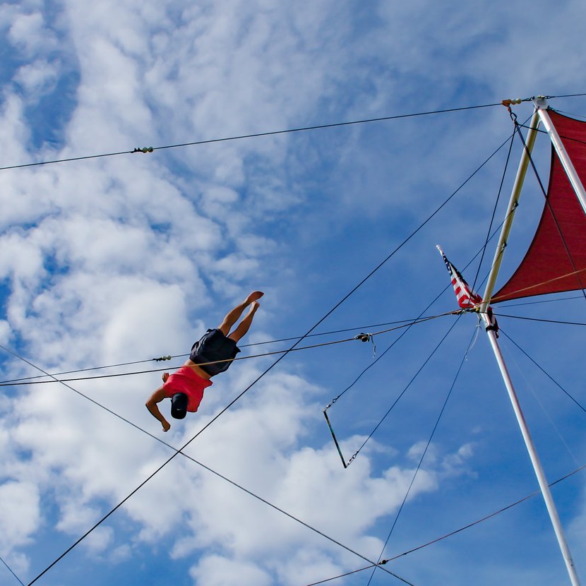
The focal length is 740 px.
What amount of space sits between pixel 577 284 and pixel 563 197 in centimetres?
164

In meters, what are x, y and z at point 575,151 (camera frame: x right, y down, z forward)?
(4.08, -2.05, 11.07)

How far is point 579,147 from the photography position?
11039 millimetres

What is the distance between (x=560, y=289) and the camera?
1246 cm

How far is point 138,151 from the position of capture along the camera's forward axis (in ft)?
32.7

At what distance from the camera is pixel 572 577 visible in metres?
10.3

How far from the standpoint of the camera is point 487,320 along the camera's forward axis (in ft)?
39.4

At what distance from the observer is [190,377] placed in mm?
9401

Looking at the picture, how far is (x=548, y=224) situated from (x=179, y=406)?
651 centimetres

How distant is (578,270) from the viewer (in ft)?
39.5

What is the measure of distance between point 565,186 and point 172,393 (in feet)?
22.0

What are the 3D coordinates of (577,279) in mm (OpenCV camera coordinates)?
(4625, -215, 12359)

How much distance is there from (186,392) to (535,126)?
5.90m

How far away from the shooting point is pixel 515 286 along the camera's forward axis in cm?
1233

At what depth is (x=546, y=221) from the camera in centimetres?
1180

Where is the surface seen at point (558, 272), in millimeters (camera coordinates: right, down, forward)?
(4334, -321, 12405)
